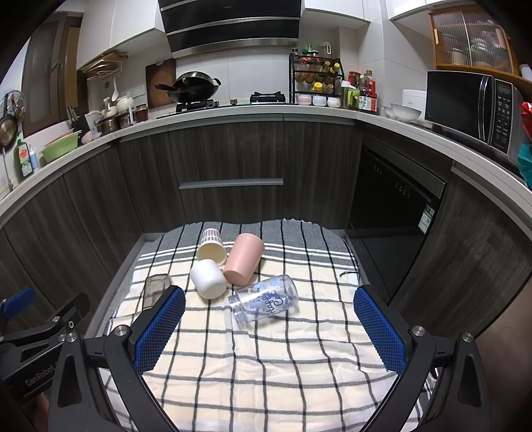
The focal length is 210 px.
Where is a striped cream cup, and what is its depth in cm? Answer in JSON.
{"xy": [211, 248], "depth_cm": 47.0}
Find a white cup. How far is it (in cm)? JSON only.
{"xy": [208, 278], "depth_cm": 38.8}
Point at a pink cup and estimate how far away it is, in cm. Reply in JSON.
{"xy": [243, 253], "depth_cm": 44.6}
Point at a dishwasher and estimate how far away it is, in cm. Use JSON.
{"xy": [392, 196], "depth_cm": 68.8}
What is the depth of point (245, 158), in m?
1.002
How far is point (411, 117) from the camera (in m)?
0.638
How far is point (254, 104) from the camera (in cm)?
90.9
